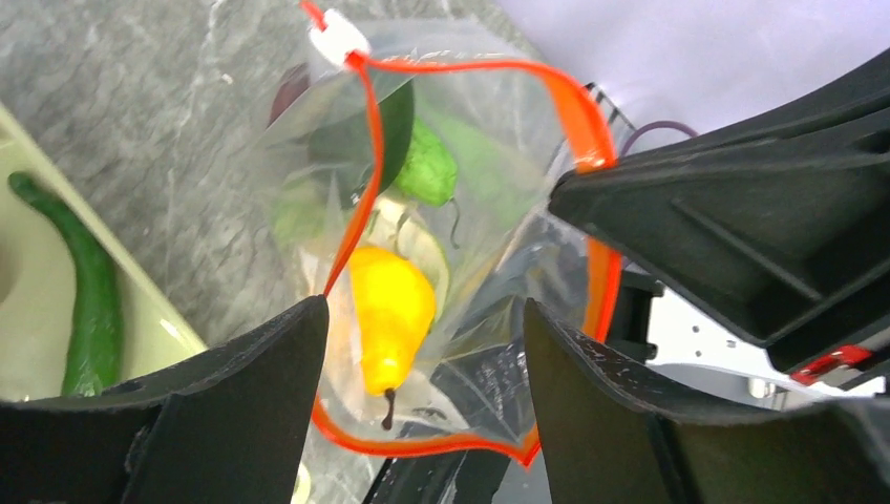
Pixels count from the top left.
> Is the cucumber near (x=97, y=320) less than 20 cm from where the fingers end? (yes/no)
No.
